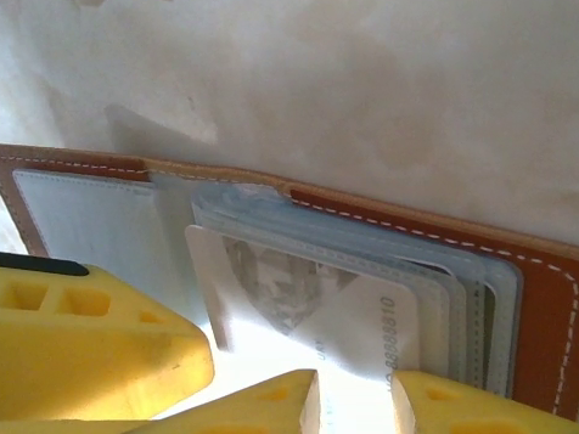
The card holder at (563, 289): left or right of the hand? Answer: Right
